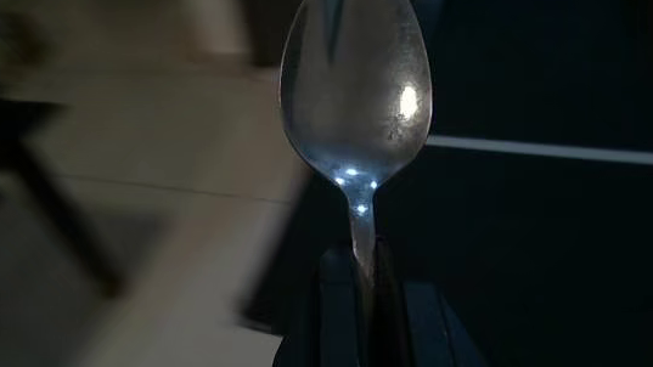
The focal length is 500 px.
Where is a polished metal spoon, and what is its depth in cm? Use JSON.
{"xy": [355, 77], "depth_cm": 12.5}
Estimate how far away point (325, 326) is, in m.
0.08
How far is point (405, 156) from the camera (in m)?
0.13
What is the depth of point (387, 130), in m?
0.12
